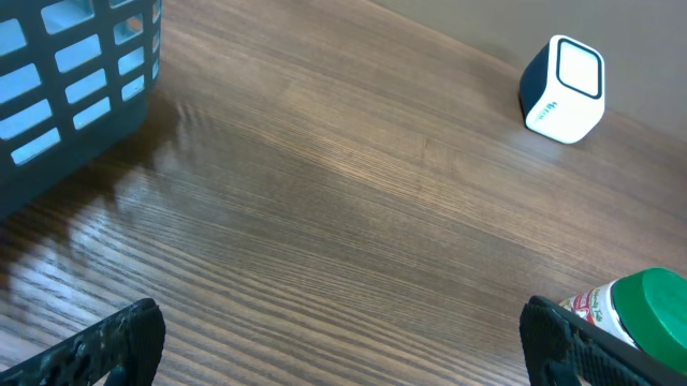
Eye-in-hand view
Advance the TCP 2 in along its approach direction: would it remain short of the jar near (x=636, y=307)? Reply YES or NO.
YES

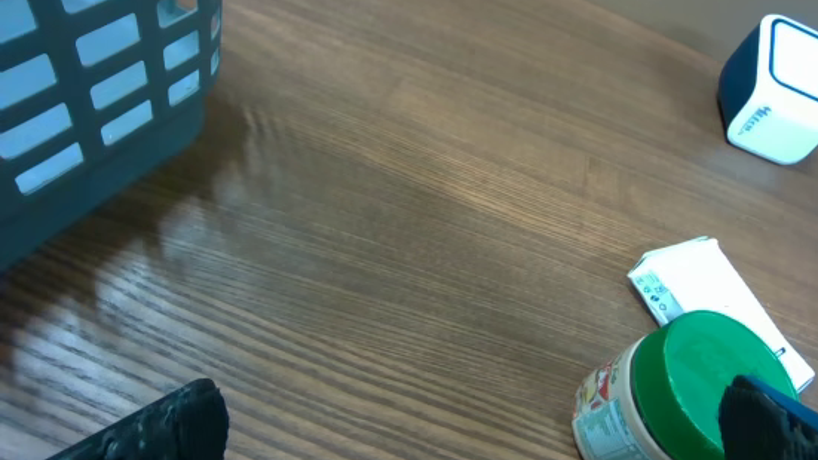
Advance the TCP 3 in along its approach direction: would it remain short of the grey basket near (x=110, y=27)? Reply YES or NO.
YES

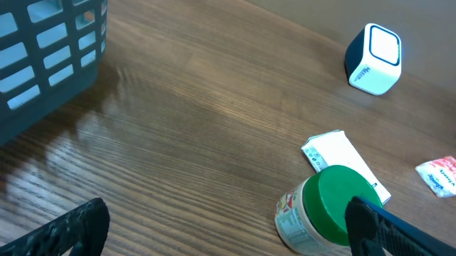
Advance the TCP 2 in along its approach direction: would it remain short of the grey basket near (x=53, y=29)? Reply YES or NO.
YES

